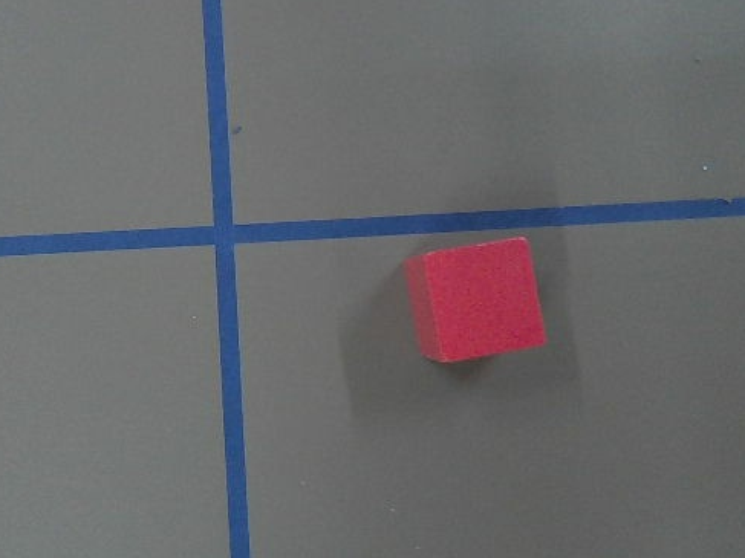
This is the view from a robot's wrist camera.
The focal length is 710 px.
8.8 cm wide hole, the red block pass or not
Yes.

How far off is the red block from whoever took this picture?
About 32.5 cm.

